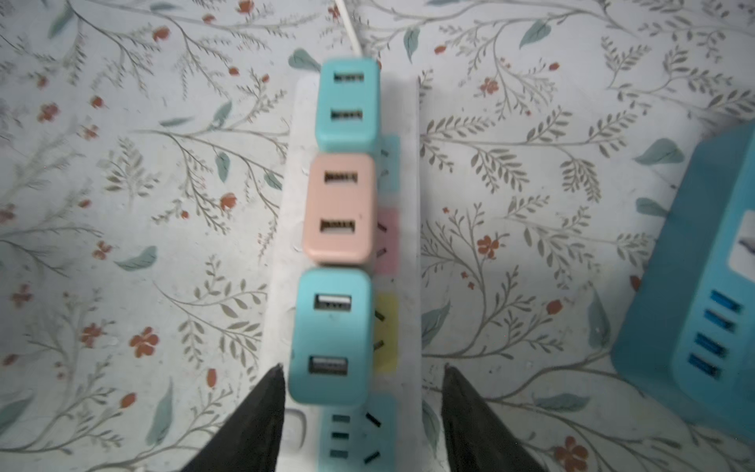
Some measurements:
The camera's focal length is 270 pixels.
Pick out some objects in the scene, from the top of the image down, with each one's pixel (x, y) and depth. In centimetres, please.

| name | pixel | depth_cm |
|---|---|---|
| white stick | [345, 14] | 19.6 |
| light blue plastic block | [363, 135] | 10.2 |
| light blue plastic block | [349, 335] | 8.5 |
| light blue plastic block | [362, 438] | 11.6 |

